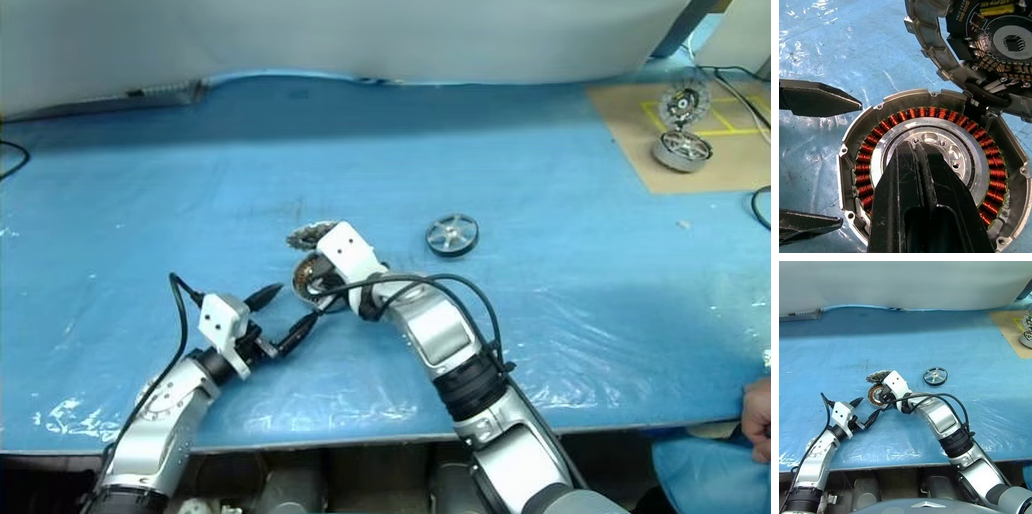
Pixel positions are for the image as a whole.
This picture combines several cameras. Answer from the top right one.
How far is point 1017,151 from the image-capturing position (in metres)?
0.110

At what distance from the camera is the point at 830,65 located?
0.208 metres

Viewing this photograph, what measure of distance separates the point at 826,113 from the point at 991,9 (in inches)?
4.69

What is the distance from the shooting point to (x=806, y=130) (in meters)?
0.164

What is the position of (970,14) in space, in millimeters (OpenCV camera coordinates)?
(25, -44, 83)

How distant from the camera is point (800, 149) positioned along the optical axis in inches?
6.07

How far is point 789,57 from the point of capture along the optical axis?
0.732ft

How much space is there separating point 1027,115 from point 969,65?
0.039 meters

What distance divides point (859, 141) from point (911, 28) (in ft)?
0.225

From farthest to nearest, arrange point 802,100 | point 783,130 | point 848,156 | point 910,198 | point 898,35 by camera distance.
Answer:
point 898,35
point 783,130
point 802,100
point 848,156
point 910,198

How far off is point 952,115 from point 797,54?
195 mm

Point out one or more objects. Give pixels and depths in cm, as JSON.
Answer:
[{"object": "motor housing", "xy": [966, 164], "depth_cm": 11.1}]

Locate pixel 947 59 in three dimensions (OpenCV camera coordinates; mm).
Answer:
(22, -35, 109)

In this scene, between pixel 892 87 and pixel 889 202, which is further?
pixel 892 87

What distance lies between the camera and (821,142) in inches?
6.16

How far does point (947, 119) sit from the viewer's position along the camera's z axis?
12.6 cm

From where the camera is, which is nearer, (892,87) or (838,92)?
(838,92)

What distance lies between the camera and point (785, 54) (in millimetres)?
227
